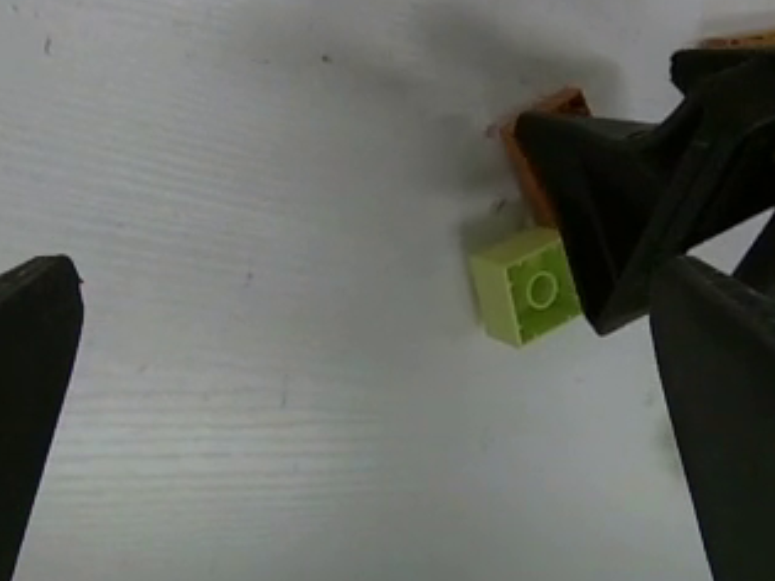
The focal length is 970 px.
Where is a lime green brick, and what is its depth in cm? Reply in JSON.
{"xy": [527, 299], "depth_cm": 33.3}
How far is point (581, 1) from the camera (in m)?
0.359
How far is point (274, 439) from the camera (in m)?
0.310
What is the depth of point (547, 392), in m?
0.370
